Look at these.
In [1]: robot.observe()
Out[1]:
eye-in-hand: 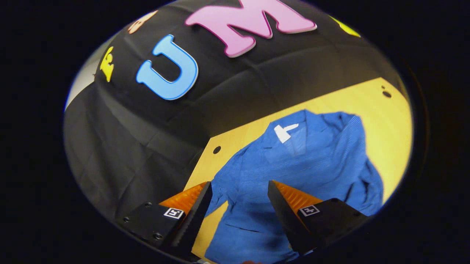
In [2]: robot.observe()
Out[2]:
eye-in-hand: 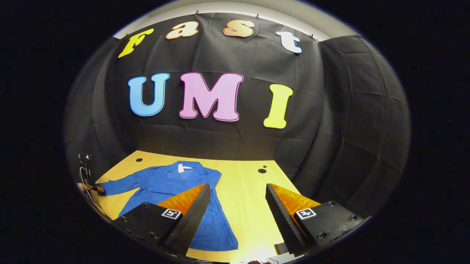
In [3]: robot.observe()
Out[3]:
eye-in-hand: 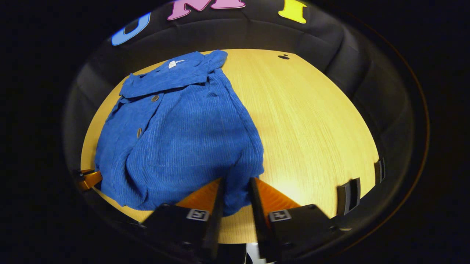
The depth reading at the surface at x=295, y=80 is 0.296 metres.
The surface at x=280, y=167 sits 0.162 metres from the camera.
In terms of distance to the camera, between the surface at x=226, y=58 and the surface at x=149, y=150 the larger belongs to the surface at x=226, y=58.
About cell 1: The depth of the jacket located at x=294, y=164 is 0.289 metres.
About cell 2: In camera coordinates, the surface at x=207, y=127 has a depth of 0.718 metres.
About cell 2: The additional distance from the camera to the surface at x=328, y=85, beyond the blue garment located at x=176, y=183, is 0.189 metres.
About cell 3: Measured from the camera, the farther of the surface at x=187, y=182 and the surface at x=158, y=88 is the surface at x=158, y=88.
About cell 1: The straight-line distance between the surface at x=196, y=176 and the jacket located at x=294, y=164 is 0.483 metres.
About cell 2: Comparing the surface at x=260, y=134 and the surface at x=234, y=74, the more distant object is the surface at x=260, y=134.
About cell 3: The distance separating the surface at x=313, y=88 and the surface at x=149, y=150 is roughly 0.446 metres.
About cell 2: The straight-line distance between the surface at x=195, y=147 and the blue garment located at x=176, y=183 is 0.322 metres.
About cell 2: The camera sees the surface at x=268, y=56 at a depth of 0.589 metres.
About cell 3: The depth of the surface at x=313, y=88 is 0.276 metres.
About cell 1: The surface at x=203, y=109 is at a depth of 0.569 metres.
